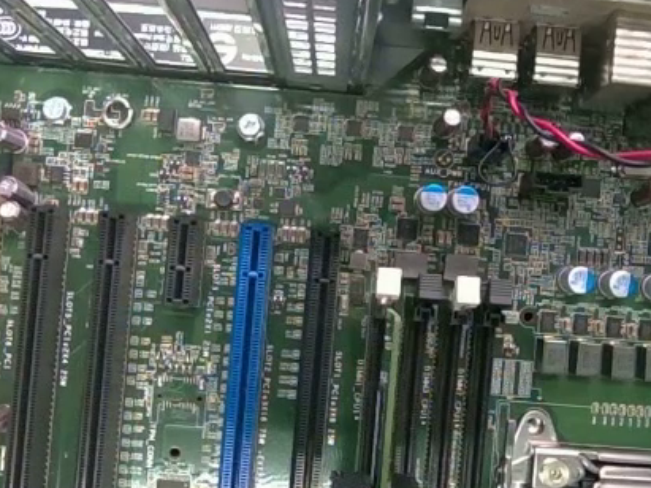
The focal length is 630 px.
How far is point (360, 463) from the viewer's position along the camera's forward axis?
18.4cm

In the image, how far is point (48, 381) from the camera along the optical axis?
18.4 cm

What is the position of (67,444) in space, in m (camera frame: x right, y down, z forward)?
(-0.077, 0.060, 0.185)

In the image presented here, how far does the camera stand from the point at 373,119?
0.190 meters

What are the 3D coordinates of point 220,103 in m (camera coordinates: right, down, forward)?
(-0.031, -0.042, 0.191)

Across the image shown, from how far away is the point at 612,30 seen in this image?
164 mm

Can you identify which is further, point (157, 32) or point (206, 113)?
point (206, 113)

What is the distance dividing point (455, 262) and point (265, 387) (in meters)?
0.068

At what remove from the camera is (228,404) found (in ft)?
0.584

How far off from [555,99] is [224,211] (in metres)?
0.105

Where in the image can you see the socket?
(626,485)

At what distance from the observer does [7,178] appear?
0.179 metres

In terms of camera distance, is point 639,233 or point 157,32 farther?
point 639,233

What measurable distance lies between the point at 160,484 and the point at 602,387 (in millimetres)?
136

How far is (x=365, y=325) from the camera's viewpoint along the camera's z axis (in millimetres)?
186

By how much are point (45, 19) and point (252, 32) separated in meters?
0.053

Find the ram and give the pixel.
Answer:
(388, 422)

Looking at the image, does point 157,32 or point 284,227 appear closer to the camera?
point 157,32

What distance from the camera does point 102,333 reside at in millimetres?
185

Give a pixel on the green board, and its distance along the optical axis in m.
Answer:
[363, 192], 0.189 m
